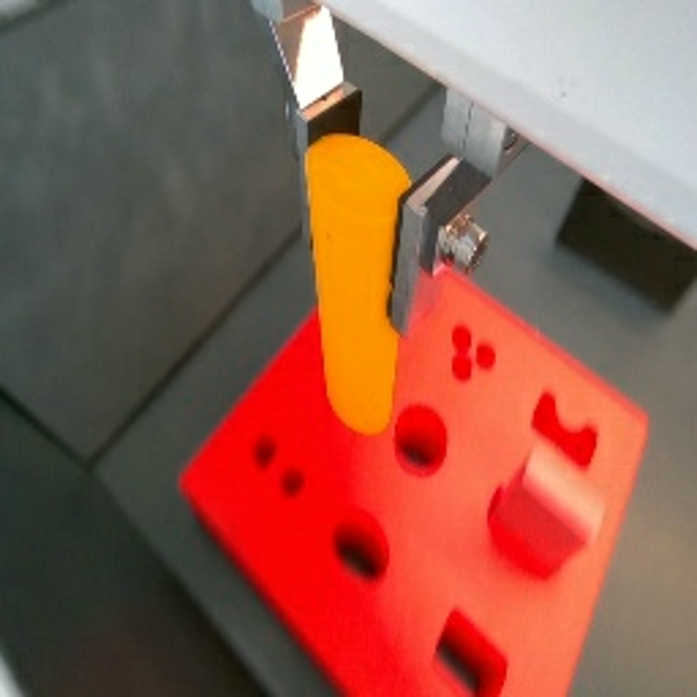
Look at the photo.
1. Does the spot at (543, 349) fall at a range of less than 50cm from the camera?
Yes.
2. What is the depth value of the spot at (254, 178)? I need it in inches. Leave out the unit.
15.8
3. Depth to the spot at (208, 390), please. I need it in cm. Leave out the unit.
35.6
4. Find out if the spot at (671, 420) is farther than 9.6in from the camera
Yes.
